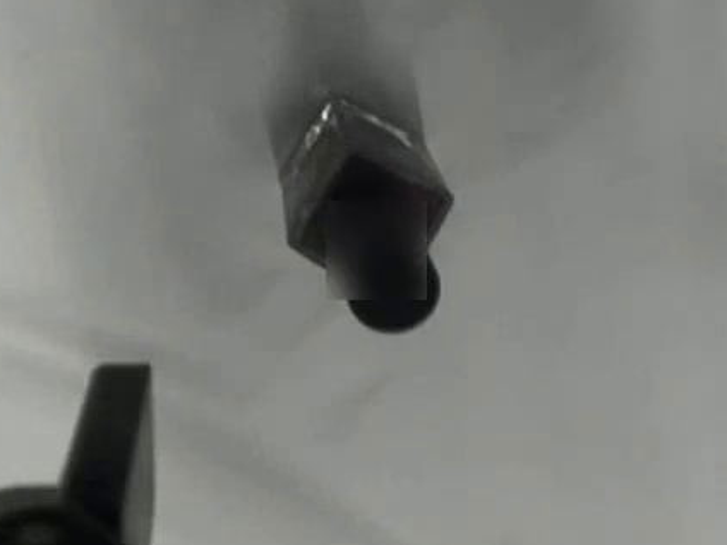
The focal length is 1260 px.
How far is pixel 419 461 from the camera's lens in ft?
1.102

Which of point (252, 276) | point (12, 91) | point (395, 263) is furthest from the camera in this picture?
point (252, 276)

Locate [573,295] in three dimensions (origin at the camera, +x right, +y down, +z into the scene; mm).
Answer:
(52, 6, 323)

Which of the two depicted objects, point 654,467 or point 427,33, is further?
point 654,467

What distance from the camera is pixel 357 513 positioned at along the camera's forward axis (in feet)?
1.113

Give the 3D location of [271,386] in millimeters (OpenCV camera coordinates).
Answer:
(-24, 29, 324)

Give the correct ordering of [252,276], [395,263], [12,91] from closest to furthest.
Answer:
[395,263] < [12,91] < [252,276]

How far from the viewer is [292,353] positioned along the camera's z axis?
12.63 inches

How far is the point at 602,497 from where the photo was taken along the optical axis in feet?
1.129

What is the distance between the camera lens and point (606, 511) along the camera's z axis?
0.346 metres

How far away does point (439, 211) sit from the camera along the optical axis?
25.8cm

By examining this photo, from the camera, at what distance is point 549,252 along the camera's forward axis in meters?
0.318

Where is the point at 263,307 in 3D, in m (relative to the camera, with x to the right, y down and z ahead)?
(-0.026, 0.009, 0.316)

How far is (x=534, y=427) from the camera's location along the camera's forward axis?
33.5cm

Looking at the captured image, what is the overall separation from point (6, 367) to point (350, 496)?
0.097 metres

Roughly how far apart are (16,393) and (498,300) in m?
0.125

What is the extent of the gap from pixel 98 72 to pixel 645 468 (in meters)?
0.176

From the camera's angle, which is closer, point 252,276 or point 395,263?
point 395,263

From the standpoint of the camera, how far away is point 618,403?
0.335m

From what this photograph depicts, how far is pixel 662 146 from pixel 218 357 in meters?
0.121

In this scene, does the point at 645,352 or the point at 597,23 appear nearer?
the point at 597,23

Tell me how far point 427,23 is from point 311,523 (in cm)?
13.7

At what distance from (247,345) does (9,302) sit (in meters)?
0.061
